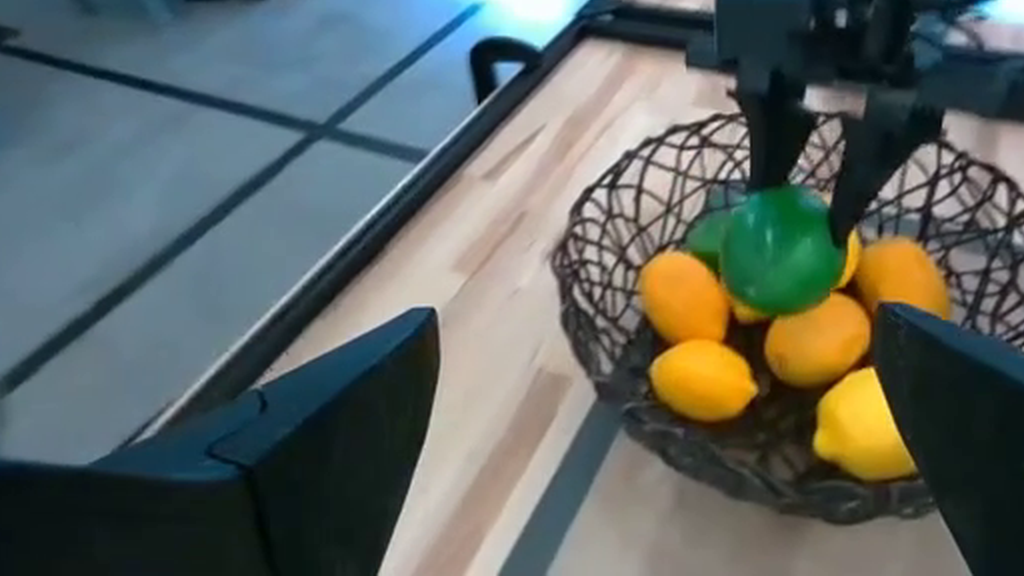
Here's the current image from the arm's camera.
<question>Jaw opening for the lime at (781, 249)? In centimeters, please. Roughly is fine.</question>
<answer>6 centimeters.</answer>
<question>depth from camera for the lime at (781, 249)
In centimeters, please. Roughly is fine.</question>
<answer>35 centimeters.</answer>
